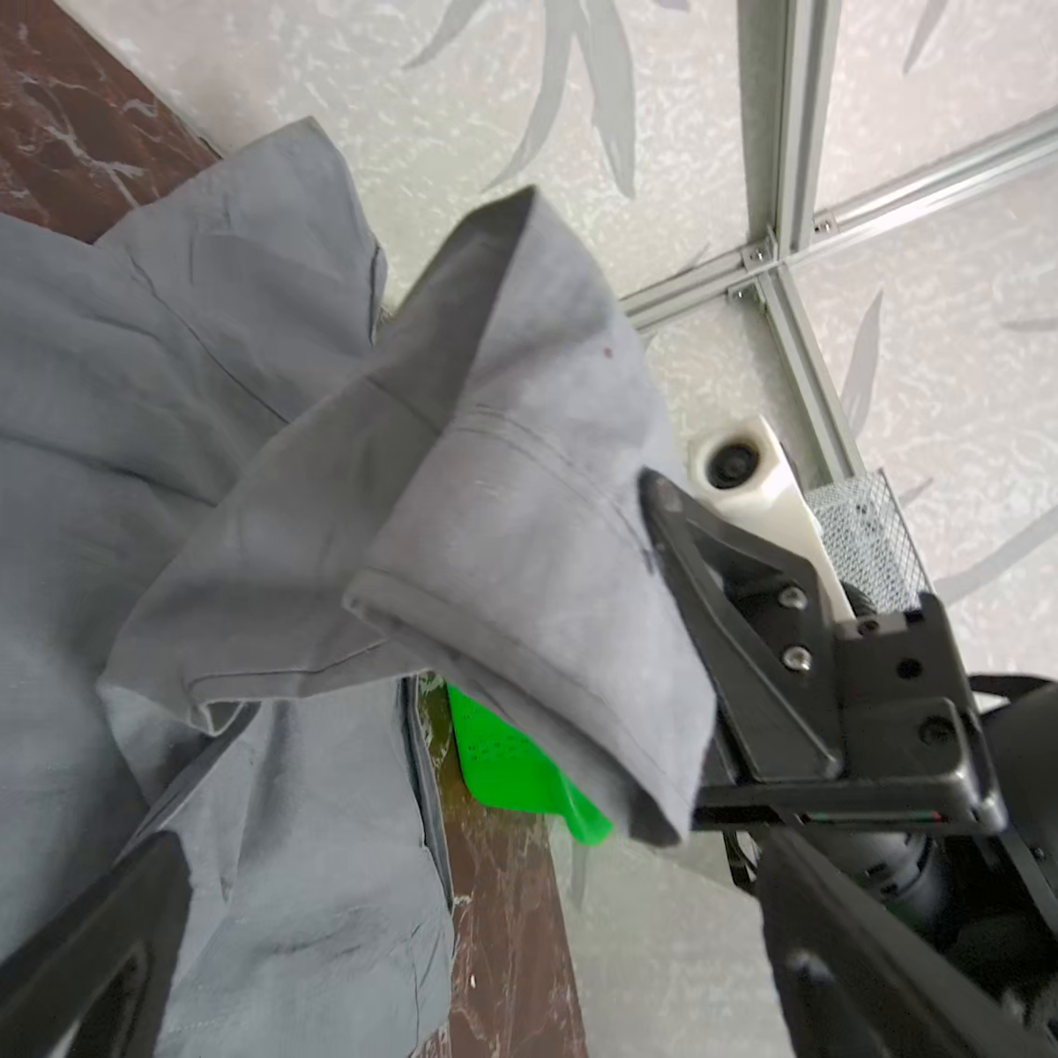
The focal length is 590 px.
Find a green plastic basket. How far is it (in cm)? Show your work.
Pixel: (513, 777)
Endpoints: (456, 736), (603, 839)
Span in the image = √((603 - 456)² + (839 - 736)²) = 179 px
Real span ≈ 12.7 cm
Depth = focal length × real span / span in the image = 590 × 12.7 / 179 = 41.9 cm
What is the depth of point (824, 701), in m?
0.154
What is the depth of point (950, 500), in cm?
55.8
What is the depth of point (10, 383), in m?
0.233
